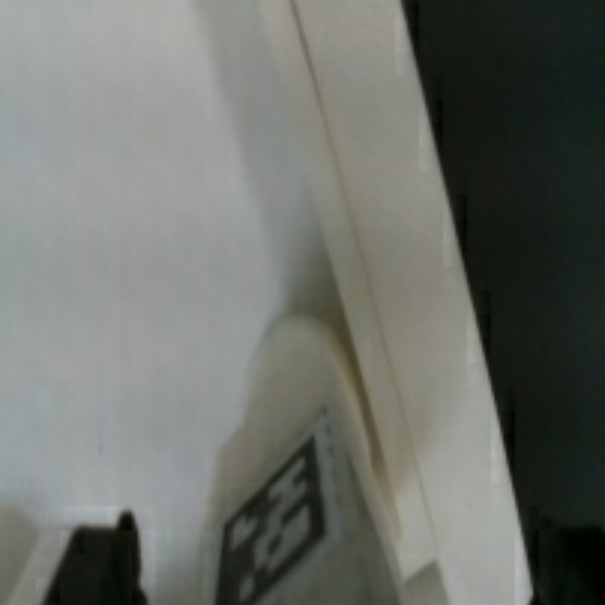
[request] In this picture, how far from the camera is the surface at (115,423)?
[reply] 137 mm
[request] Hey, which is nearer the camera, the surface at (193,22) or the surface at (546,450)?
[reply] the surface at (193,22)
[request] Is the surface at (142,321) at less than 70 mm from the camera?
[reply] no
[request] Using depth, how far is the surface at (115,423) from the surface at (142,321)?
[reply] 19 mm
[request] What's the distance from my viewpoint to the surface at (94,241)?
[reply] 130 mm
[request] Please tell me the depth of the surface at (148,576) as seen from the camera.
[reply] 143 mm
[request] How far back from the lens is the surface at (184,154)?
[reply] 127 mm
